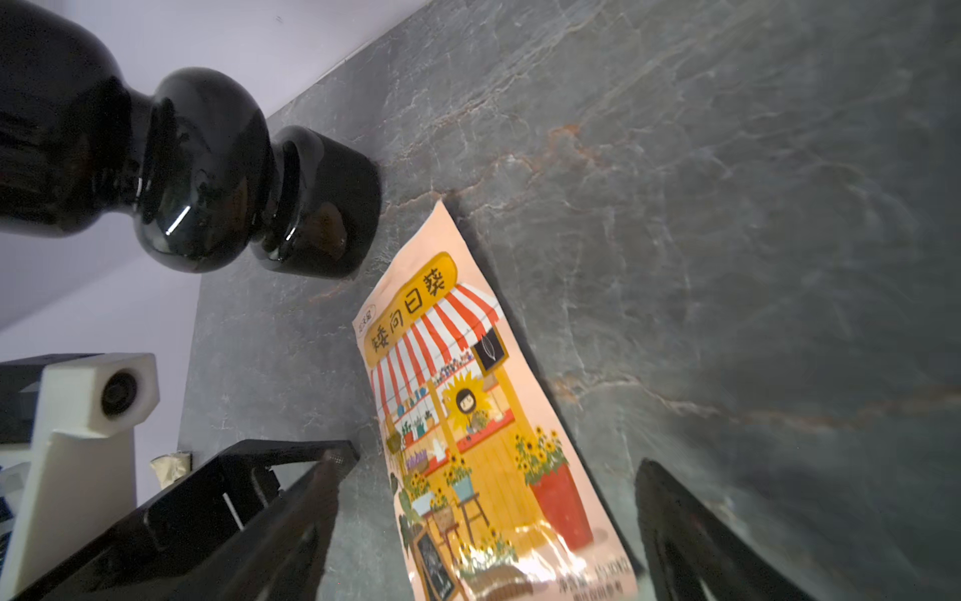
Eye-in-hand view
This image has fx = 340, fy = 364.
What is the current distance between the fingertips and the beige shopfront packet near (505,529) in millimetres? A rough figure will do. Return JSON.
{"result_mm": 62}

